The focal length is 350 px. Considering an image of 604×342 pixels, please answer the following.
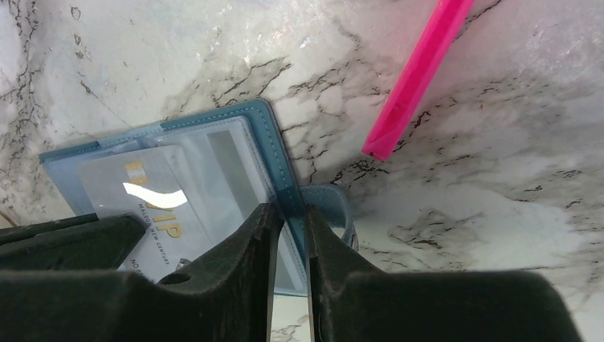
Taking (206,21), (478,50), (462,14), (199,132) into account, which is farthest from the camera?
(199,132)

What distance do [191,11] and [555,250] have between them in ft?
0.514

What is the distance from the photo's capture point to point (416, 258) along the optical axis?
0.474ft

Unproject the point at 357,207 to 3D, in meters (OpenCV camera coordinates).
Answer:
(0.023, 0.015, 0.143)

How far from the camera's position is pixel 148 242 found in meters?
0.188

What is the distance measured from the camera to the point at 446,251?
0.138m

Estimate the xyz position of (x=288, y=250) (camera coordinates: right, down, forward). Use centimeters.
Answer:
(-0.6, 3.6, 16.1)

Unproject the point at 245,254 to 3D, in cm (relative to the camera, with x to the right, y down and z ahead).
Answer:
(-1.5, 2.2, 9.0)

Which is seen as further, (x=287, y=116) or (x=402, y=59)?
(x=287, y=116)

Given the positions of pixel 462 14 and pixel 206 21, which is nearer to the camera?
pixel 462 14

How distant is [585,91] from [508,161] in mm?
28

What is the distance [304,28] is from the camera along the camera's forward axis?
0.116 meters

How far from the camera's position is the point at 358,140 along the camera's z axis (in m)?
0.128

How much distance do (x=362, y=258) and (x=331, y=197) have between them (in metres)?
0.056

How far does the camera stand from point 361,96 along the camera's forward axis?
0.120 metres

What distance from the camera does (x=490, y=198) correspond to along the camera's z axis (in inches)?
4.74

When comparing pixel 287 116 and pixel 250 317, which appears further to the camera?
pixel 287 116

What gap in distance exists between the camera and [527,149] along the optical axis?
0.355 feet

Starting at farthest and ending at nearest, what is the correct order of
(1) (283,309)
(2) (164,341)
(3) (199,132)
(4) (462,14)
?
(1) (283,309) → (3) (199,132) → (4) (462,14) → (2) (164,341)

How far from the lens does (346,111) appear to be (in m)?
0.125

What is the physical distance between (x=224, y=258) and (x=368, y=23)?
0.081 m

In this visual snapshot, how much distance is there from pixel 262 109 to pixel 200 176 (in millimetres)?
47

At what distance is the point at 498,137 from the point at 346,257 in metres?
0.064
